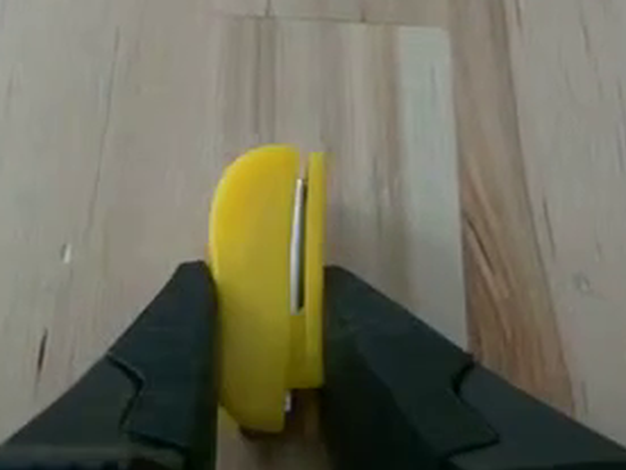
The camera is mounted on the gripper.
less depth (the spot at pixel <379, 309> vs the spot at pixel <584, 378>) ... spot at pixel <379, 309>
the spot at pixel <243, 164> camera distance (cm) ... 10.7
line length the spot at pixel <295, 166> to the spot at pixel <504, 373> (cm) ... 4.6
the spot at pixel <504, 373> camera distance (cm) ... 12.1
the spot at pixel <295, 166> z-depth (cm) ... 10.8
